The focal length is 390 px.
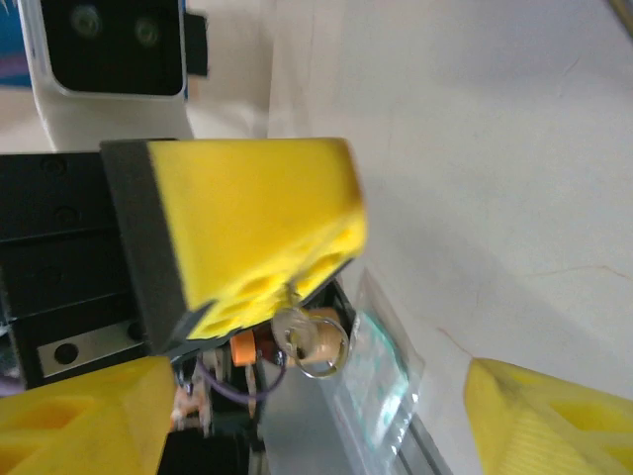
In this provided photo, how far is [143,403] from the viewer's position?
0.080m

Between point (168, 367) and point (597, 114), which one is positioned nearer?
point (168, 367)

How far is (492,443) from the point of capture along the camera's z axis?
0.082 meters

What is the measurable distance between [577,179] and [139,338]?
158 millimetres

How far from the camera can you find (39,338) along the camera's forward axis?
10.8cm

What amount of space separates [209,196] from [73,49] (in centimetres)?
8.3

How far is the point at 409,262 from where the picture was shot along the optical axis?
243 millimetres

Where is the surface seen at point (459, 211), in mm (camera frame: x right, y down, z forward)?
(74, -13, 197)

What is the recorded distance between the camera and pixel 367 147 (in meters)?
0.296

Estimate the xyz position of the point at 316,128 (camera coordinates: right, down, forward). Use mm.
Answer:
(1, -116, 413)

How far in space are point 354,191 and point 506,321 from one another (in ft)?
0.434

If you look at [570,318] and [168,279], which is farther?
[570,318]

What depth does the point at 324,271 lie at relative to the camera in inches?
3.88

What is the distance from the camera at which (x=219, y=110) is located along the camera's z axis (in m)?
0.650

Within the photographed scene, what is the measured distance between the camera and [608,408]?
69 millimetres

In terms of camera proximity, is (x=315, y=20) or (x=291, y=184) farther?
(x=315, y=20)

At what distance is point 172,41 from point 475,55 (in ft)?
0.444

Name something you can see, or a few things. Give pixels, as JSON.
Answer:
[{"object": "small silver key", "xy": [295, 325]}]
